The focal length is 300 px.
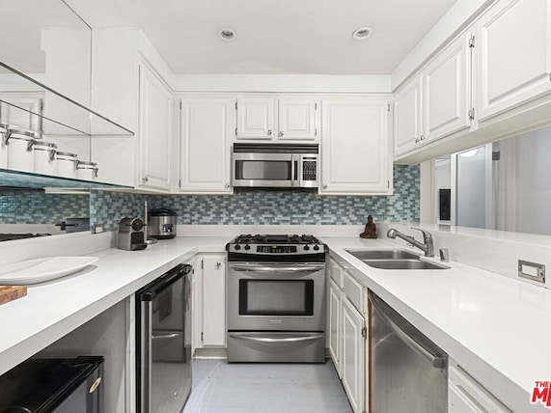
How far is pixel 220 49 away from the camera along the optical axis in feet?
7.22

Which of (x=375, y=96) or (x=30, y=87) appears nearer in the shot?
(x=30, y=87)

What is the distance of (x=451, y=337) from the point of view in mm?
747

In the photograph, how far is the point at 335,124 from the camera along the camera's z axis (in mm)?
2659

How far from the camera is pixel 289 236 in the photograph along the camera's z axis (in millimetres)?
2766

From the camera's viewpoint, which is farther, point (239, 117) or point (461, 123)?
point (239, 117)

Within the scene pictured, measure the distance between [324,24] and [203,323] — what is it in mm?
2334

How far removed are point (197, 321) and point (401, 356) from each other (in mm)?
1676

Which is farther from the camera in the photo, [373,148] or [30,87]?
[373,148]

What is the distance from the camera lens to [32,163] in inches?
48.5

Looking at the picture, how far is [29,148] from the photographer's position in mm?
1214

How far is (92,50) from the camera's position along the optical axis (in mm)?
1922

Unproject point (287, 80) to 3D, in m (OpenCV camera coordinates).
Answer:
(0.10, -1.12, 2.63)

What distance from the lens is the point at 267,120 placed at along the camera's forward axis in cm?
263

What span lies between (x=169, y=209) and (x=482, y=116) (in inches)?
98.9

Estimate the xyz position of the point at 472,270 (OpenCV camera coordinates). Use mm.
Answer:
(966, 316, 1481)

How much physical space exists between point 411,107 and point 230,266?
1.86 m

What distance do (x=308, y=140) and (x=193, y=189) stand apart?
111 cm

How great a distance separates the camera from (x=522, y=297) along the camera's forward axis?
105 centimetres

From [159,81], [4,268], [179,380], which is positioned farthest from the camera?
[159,81]

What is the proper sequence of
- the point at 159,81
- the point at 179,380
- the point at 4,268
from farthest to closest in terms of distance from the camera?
the point at 159,81
the point at 179,380
the point at 4,268

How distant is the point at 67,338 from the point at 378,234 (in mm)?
2505

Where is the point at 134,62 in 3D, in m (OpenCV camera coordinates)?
(-0.94, -0.96, 1.94)
